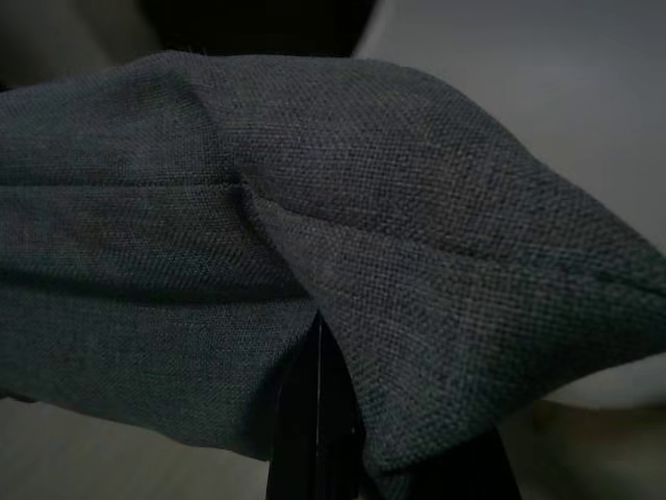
I'd like the distance from the camera to the spot at pixel <341, 297>. No need to be exact.
It's about 7 centimeters away.
depth of the spot at pixel <291, 455>
No need to be exact.
6 centimeters or so.
Give me the range from the camera to the spot at pixel <414, 319>. No need to be exact.
6 centimeters.
Which sits further from the lens, the spot at pixel <40, 163> or the spot at pixel <541, 175>?
The farther one is the spot at pixel <40, 163>.
Distance from camera to the spot at pixel <442, 222>: does it exceed 3 centimeters?
yes
How far from the camera would you say the spot at pixel <283, 441> is? No need to be exact.
Roughly 7 centimeters from the viewpoint.
how far is the spot at pixel <40, 163> from the spot at pixel <291, 455> in real life
No need to be exact.
10 centimeters or so.
Judging from the image, how far is the spot at pixel <283, 441> from the spot at pixel <414, 319>? No need to be exact.
I'd say 3 centimeters.
